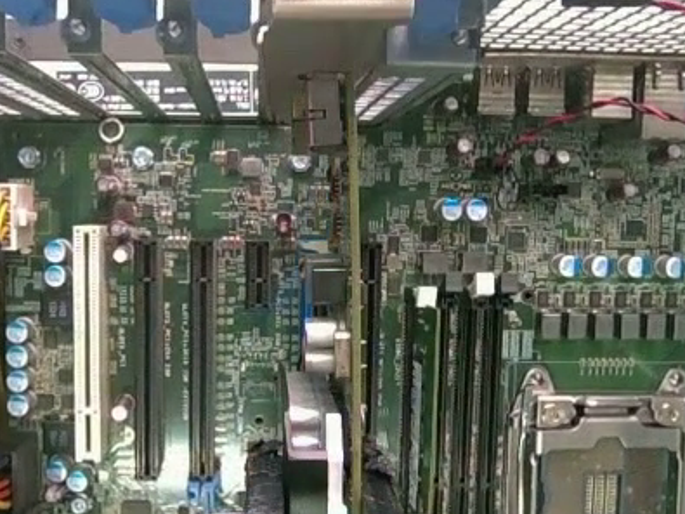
- the surface at (61, 391) depth: 9.8 inches
- motherboard position in the image: (181, 292)
- depth at the surface at (635, 311): 10.8 inches
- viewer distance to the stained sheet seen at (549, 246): No stained sheet in this image
